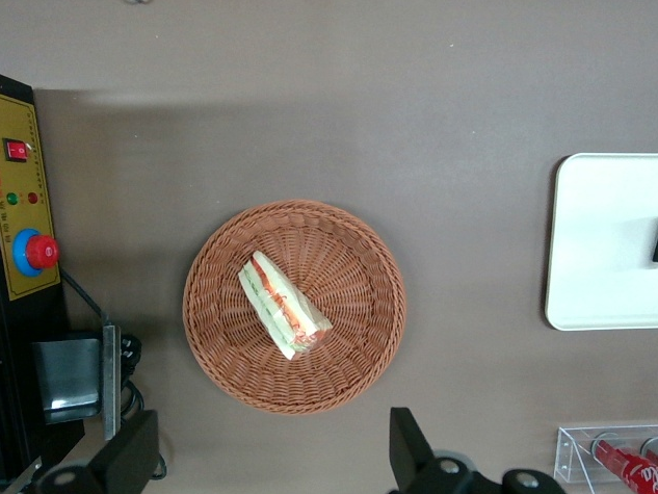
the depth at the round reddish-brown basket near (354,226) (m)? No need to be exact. 0.52 m
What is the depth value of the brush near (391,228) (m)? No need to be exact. I'd need a view that shows the brush, and this one doesn't.
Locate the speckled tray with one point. I don't see any speckled tray in this image.
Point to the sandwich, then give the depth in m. (284,306), 0.49 m
